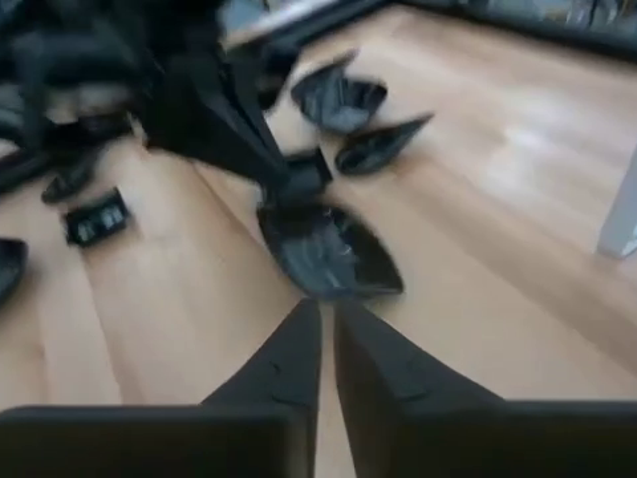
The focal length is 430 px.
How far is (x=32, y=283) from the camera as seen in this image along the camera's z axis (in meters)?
0.371

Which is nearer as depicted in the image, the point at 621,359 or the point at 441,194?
the point at 621,359

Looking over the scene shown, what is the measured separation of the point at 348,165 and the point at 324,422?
229 millimetres

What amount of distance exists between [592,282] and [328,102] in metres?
0.290

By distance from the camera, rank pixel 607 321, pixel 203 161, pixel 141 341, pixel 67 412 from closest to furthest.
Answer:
pixel 67 412 → pixel 203 161 → pixel 607 321 → pixel 141 341

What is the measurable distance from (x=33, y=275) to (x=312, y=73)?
378 mm

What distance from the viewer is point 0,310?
354 millimetres

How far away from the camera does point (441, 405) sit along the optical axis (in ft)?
0.194

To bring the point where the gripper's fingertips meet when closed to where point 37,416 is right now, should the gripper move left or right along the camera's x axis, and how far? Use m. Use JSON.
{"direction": "left", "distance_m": 0.025}

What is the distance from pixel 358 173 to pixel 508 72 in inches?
8.39

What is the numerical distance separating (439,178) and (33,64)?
29.9cm

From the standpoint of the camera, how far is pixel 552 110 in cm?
40.8

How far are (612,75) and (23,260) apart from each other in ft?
1.886

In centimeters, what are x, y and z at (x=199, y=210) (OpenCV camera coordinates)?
(-11.2, -2.7, 39.9)

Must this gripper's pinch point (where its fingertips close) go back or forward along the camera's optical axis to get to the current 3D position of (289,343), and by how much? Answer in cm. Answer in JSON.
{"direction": "back", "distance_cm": 3.2}

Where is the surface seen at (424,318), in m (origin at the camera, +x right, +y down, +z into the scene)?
(0.067, 0.051, 0.283)

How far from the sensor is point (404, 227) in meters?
0.340

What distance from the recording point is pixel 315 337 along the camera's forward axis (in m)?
0.081

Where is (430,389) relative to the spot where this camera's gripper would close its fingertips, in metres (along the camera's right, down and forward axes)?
(0.014, 0.002, -0.046)

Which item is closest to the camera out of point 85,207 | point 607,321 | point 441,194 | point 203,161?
point 203,161

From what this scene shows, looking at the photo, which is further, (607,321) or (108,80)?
(607,321)

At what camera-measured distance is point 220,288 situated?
32.8 centimetres

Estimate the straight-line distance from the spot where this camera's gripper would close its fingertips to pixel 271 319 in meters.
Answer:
0.198

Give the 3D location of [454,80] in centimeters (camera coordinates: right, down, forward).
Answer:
(14.6, -17.1, 47.6)

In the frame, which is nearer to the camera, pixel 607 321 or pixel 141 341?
pixel 607 321

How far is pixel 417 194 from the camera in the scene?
14.30 inches

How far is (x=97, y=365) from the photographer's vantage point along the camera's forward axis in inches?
11.73
